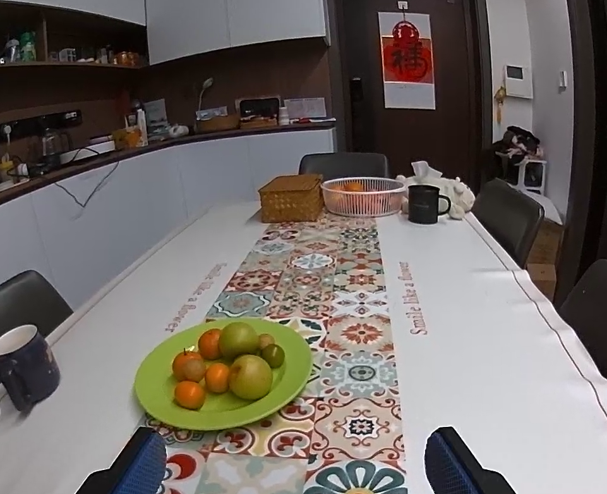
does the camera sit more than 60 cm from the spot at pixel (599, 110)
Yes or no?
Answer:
yes
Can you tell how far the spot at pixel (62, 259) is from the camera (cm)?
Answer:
About 122.6 cm.
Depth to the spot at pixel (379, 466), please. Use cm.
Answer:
31.1 cm or so.
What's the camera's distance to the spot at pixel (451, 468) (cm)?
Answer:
Looks like 8.7 cm.
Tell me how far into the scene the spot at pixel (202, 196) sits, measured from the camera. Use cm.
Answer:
Roughly 225.7 cm.
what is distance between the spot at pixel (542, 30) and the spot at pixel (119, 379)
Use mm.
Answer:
The distance is about 2549 mm.
